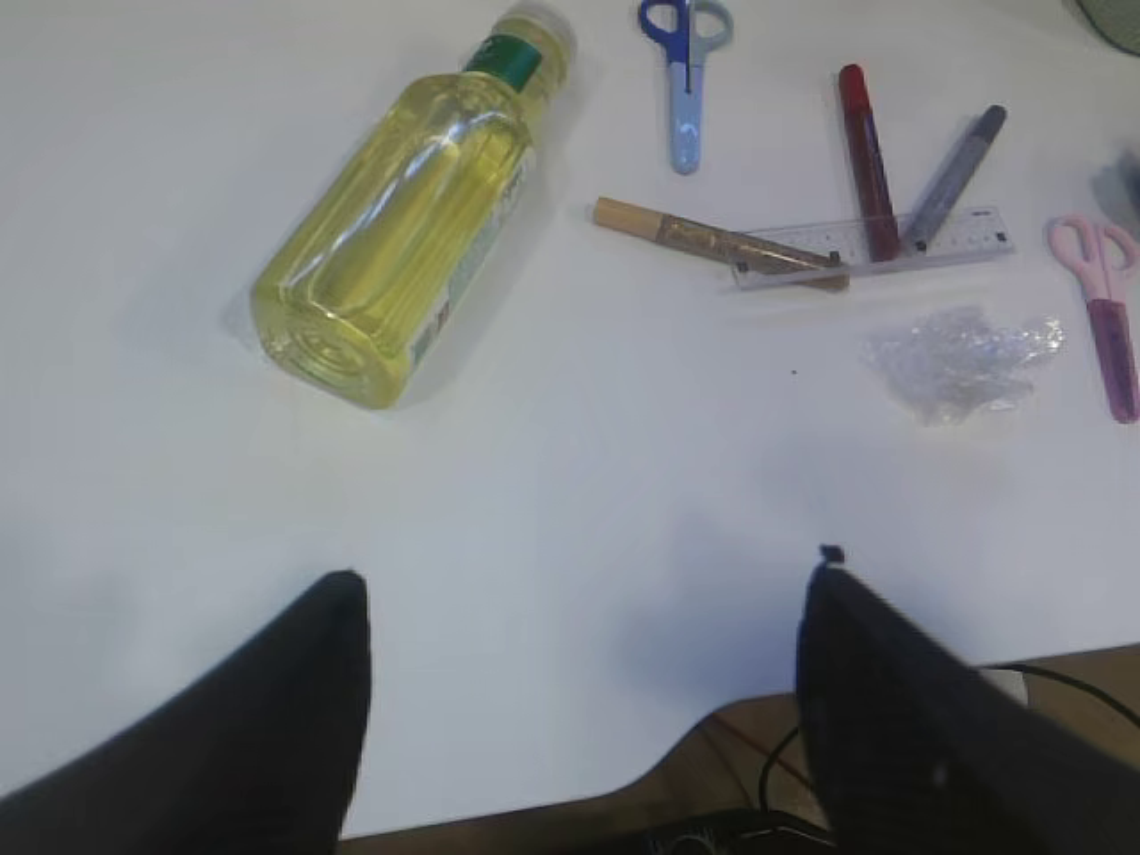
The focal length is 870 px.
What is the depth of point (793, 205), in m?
0.452
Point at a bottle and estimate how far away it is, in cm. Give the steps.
Position in the image: (369, 276)
Opposite edges: (358, 151), (493, 237)
Span in pixels = √((493 - 358)² + (237 - 151)²) = 160 px
Actual span ≈ 6.2 cm
Depth = focal length · actual span / span in pixels = 870 · 6.2 / 160 = 33.7 cm
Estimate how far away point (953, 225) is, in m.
0.454
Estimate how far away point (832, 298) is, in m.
0.430
